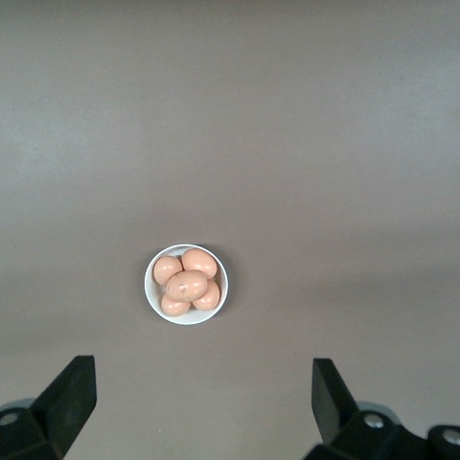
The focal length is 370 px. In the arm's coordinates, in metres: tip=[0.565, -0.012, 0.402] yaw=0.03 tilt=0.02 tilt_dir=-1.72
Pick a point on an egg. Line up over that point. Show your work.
Egg: pixel (187, 287)
Where the gripper would land: (222, 235)
Offset right in the picture ≈ -0.046 m
Offset up in the picture ≈ -0.057 m
Picture right, in the arm's axes = (cos(yaw), sin(yaw)) = (cos(0.03), sin(0.03)) = (1.000, 0.030)
Picture up, in the arm's axes = (-sin(yaw), cos(yaw)) = (-0.030, 1.000)
Move = offset right × picture right + offset up × picture up = -0.046 × (1.000, 0.030) + (-0.057) × (-0.030, 1.000) = (-0.044, -0.058) m
New position = tip + move = (0.565, -0.012) + (-0.044, -0.058) = (0.521, -0.070) m
Distance to move = √((-0.044)² + (-0.058)²) = 0.073 m
Lined up before moving (within 0.02 m)? 0.073 ≥ 0.02, so no
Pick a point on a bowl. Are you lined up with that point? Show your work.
Bowl: pixel (194, 316)
Where the gripper would land: (222, 235)
Offset right in the picture ≈ -0.042 m
Offset up in the picture ≈ -0.114 m
Picture right, in the arm's axes = (cos(yaw), sin(yaw)) = (cos(0.03), sin(0.03)) = (1.000, 0.030)
Picture up, in the arm's axes = (-sin(yaw), cos(yaw)) = (-0.030, 1.000)
Move = offset right × picture right + offset up × picture up = -0.042 × (1.000, 0.030) + (-0.114) × (-0.030, 1.000) = (-0.039, -0.115) m
New position = tip + move = (0.565, -0.012) + (-0.039, -0.115) = (0.526, -0.127) m
Distance to move = √((-0.039)² + (-0.115)²) = 0.121 m
Lined up (within 0.02 m)? 0.121 ≥ 0.02, so no
